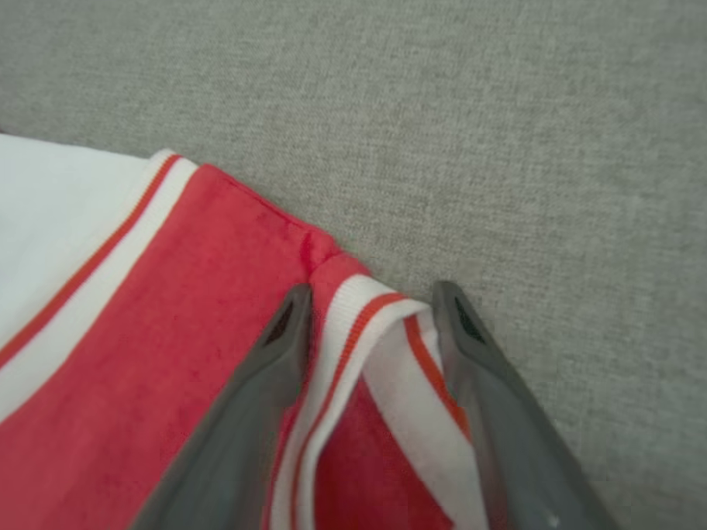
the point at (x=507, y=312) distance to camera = 4in
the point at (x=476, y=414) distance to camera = 3in
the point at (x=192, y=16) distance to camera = 6in
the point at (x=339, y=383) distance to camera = 3in
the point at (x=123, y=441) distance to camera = 4in
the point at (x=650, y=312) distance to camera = 3in
